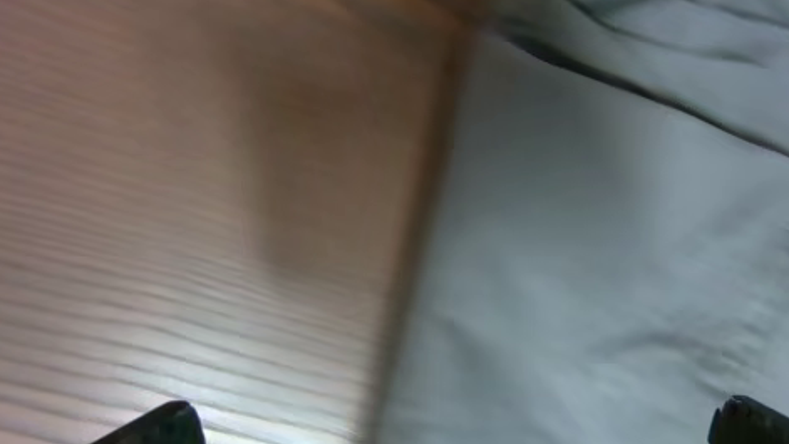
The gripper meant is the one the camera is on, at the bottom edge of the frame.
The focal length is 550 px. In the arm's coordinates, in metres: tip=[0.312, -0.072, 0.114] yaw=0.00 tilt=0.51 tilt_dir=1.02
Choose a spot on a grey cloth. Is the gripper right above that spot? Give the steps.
Grey cloth: pixel (709, 191)
Going straight down, the gripper lands at: (366, 313)
Error right in the picture ≈ 0.159 m
Error up in the picture ≈ 0.052 m
Picture right, in the arm's axes = (cos(yaw), sin(yaw)) = (cos(0.00), sin(0.00)) = (1.000, 0.000)
Picture up, in the arm's axes = (-sin(yaw), cos(yaw)) = (0.000, 1.000)
Move = error right × picture right + error up × picture up = 0.159 × (1.000, 0.000) + 0.052 × (0.000, 1.000) = (0.159, 0.052) m
Goal = tip + move = (0.312, -0.072) + (0.159, 0.052) = (0.471, -0.020) m
Distance to move = √(0.159² + 0.052²) = 0.167 m
Lined up (within 0.02 m)? 0.167 ≥ 0.02, so no
